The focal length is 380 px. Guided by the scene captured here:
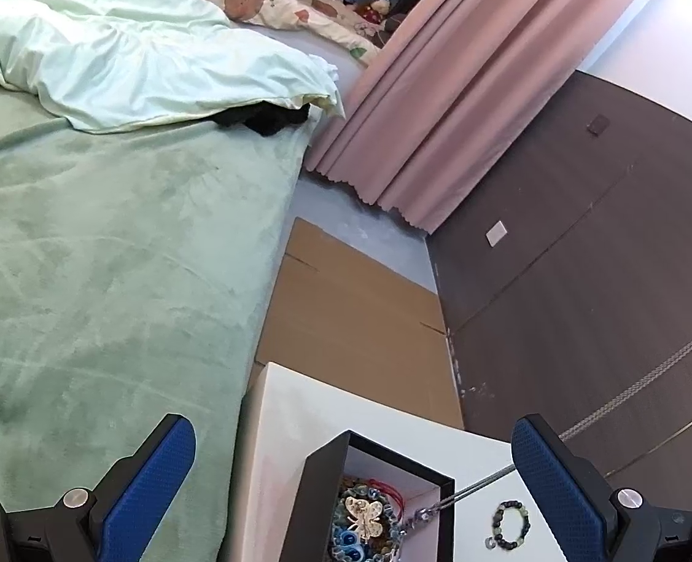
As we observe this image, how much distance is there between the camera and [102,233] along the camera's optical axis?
11.65 inches

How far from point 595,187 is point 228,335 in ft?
4.00

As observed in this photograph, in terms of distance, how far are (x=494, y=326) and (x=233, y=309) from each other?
3.475ft

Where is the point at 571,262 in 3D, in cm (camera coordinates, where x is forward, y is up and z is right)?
(101.4, 6.7, 68.9)

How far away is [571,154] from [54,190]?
1497 mm

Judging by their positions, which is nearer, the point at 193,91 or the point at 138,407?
the point at 138,407

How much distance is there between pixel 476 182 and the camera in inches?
64.09

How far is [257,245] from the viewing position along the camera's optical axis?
426mm

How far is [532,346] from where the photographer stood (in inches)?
40.07

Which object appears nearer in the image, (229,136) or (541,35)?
(229,136)

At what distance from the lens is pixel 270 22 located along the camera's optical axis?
4.246ft

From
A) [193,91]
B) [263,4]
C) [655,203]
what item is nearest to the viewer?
[193,91]

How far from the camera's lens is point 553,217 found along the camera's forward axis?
1.16 m

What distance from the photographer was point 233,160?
1.711 ft

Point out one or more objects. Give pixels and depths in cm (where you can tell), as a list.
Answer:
- white table (287, 414): 28.9 cm
- pale quilt (103, 46): 41.2 cm
- silver chain necklace (652, 377)
- black jewelry box (315, 500): 21.3 cm
- green blanket (42, 279): 22.8 cm
- small dark beaded bracelet (511, 525)

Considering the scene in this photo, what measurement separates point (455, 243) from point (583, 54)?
109.8cm

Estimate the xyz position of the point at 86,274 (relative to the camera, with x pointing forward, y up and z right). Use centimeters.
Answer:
(25.9, 0.9, -21.4)

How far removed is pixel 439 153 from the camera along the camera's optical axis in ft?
5.07
